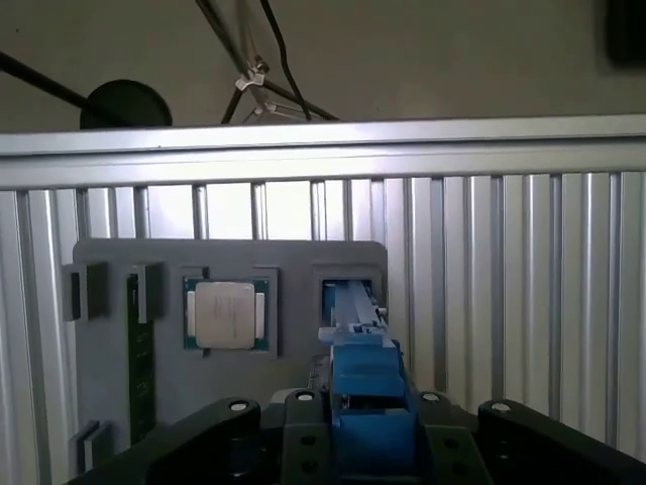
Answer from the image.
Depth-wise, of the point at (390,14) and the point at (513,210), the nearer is the point at (513,210).
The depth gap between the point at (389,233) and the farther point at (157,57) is 795 mm.
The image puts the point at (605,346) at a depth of 270 mm.
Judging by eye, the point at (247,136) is 260 mm from the camera.
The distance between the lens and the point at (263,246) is 258 mm.
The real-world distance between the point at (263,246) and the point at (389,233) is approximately 83 mm.
